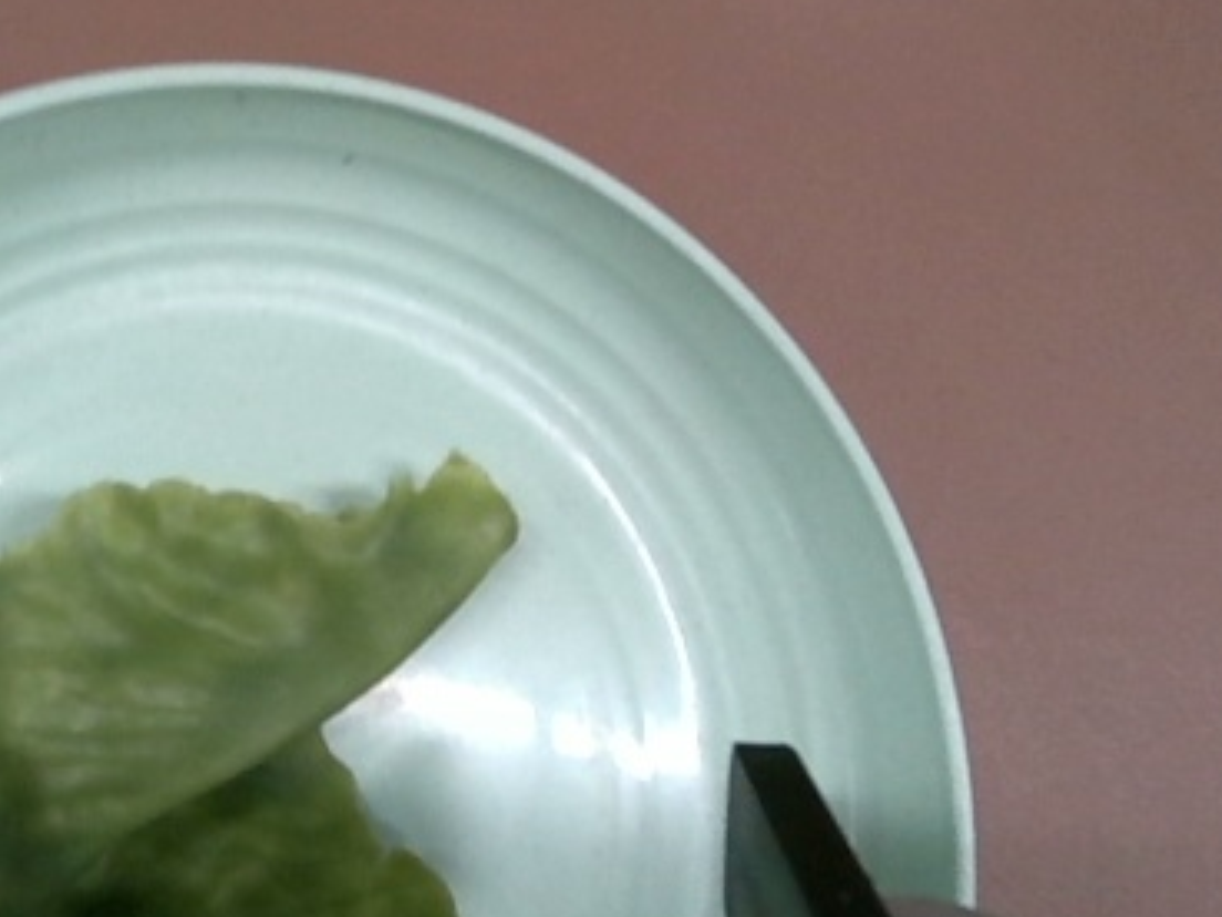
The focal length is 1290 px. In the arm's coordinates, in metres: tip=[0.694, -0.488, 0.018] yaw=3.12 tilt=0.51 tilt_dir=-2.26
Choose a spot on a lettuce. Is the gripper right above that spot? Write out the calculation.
Lettuce: at (127, 782)
Spot straight below the gripper: (346, 802)
Offset right in the image ≈ -0.028 m
Offset up in the image ≈ 0.003 m
Image right, in the arm's axes = (cos(yaw), sin(yaw)) = (cos(3.12), sin(3.12)) = (-1.000, 0.022)
Image up, in the arm's axes = (-sin(yaw), cos(yaw)) = (-0.022, -1.000)
Move = offset right * image right + offset up * image up = -0.028 * (-1.000, 0.022) + 0.003 * (-0.022, -1.000) = (0.028, -0.004) m
New position = tip + move = (0.694, -0.488) + (0.028, -0.004) = (0.722, -0.492) m
Distance to move = sqrt(0.028^2 + (-0.004)^2) = 0.028 m
Lined up (within 0.02 m)? 0.028 >= 0.02, so no
